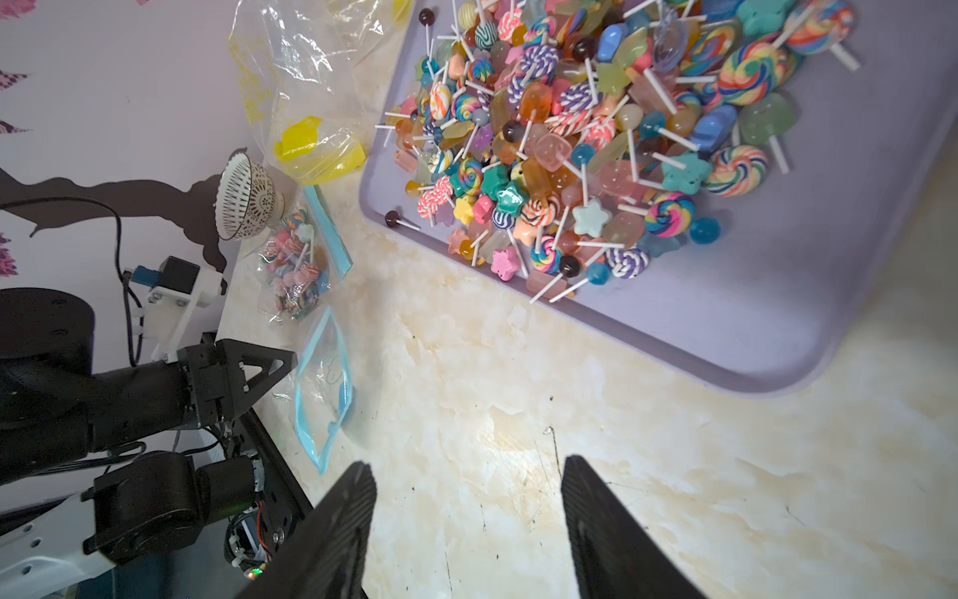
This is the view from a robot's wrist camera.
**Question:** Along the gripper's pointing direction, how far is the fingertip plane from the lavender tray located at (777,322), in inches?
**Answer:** approx. 3.3 in

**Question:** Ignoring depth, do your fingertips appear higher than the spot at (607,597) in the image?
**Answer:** yes

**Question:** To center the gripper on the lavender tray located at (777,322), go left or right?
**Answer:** right

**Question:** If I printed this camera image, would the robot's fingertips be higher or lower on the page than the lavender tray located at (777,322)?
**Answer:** lower

